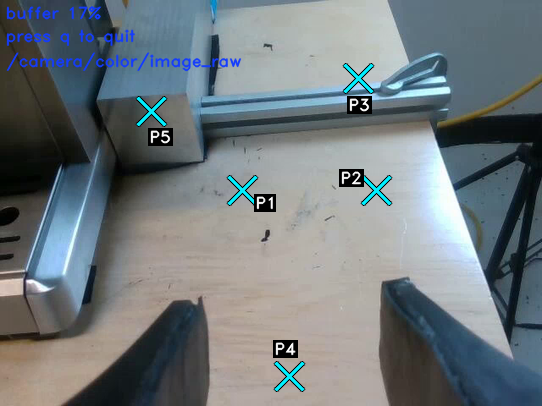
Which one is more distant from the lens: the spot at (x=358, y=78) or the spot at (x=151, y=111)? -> the spot at (x=358, y=78)
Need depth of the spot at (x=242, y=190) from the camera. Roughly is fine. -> roughly 46 centimetres
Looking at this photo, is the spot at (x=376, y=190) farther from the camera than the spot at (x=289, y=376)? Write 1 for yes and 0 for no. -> 1
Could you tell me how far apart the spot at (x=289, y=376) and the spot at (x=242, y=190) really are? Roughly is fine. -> roughly 18 centimetres
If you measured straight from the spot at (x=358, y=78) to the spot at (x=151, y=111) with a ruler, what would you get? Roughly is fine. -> roughly 24 centimetres
